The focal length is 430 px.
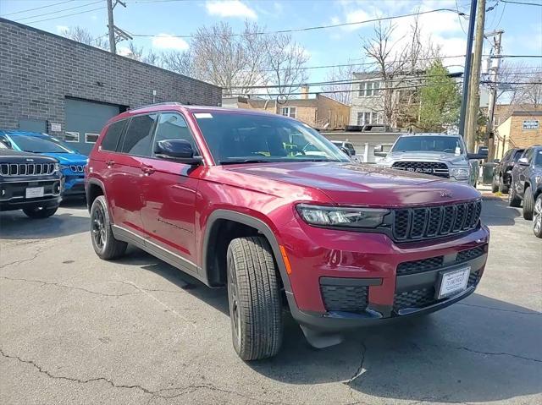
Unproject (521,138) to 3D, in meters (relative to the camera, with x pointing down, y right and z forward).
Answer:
(-4.59, 17.83, 30.53)

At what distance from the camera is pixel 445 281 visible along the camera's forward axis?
9.03 ft

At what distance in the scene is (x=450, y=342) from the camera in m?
3.39

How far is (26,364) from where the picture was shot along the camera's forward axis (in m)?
2.94

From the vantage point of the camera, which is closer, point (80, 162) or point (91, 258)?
point (91, 258)

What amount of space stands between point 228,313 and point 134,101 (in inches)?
589

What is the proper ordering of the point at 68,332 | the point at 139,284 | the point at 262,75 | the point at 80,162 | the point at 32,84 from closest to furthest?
the point at 68,332
the point at 139,284
the point at 80,162
the point at 32,84
the point at 262,75

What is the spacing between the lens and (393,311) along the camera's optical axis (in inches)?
101

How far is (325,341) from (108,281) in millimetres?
2824

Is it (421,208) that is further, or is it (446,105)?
(446,105)

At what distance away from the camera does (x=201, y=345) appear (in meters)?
3.25

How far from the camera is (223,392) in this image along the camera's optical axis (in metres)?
2.65

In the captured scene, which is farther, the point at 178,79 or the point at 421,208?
the point at 178,79

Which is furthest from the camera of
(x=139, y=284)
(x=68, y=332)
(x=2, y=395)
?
(x=139, y=284)

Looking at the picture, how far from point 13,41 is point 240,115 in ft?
38.8

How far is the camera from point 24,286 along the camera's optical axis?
14.8 feet

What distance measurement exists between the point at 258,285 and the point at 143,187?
1978mm

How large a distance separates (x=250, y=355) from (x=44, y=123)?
43.7 feet

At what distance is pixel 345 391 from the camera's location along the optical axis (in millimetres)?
2684

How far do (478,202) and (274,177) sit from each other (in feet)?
5.20

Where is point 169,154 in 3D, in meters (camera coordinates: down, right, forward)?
(-0.37, -0.78, 3.30)

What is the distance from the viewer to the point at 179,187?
3596mm

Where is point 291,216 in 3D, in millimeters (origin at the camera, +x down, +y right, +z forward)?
(86, 123, 2547)
